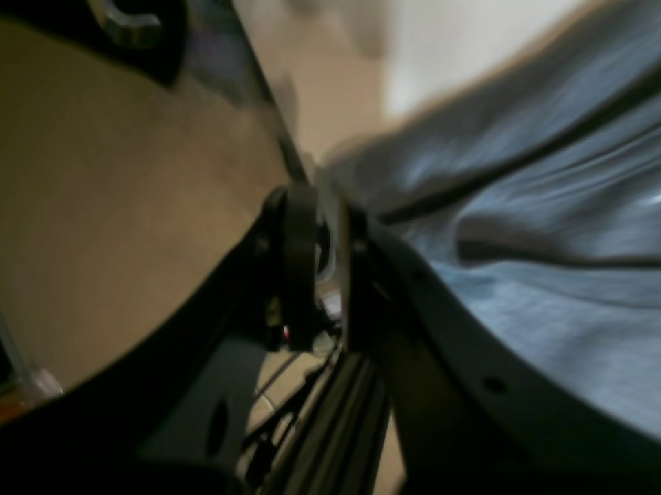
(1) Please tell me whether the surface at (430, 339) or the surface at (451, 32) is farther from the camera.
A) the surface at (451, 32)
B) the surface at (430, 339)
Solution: A)
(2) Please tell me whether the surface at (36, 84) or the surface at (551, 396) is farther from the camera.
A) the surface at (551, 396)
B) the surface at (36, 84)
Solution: B)
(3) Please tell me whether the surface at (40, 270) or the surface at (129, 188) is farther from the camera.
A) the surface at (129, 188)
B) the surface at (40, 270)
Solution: B)
